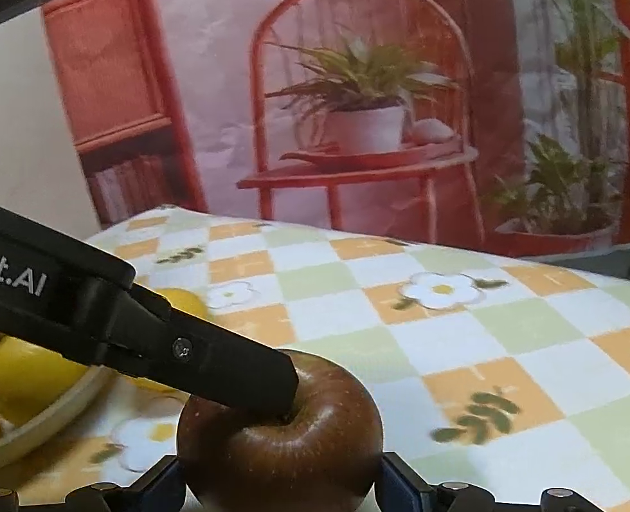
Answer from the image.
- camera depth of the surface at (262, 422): 118 mm
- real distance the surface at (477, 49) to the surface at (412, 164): 270 mm
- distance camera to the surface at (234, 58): 784 mm
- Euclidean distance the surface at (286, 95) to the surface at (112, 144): 319 mm
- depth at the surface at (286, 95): 823 mm
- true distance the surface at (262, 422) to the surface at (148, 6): 820 mm
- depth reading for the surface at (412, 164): 899 mm
